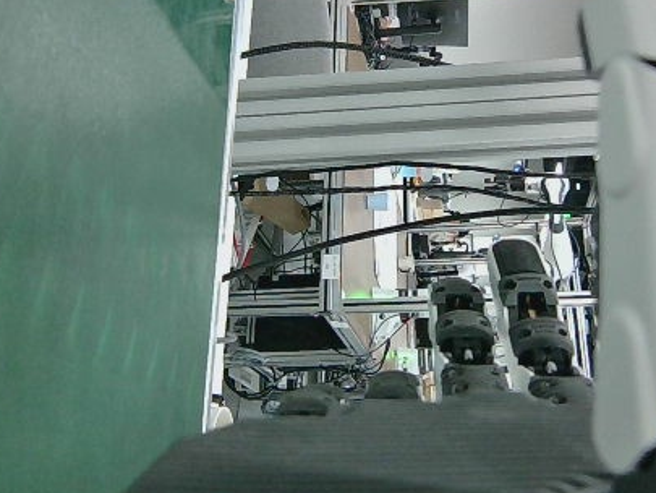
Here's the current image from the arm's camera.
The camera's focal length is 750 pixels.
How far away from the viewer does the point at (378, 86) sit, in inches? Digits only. 20.1
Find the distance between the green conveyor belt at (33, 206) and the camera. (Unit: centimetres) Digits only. 18.9
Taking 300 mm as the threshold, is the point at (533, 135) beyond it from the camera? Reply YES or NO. YES
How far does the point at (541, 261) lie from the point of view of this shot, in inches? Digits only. 10.1
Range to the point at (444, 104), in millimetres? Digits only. 498
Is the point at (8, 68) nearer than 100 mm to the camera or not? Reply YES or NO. NO
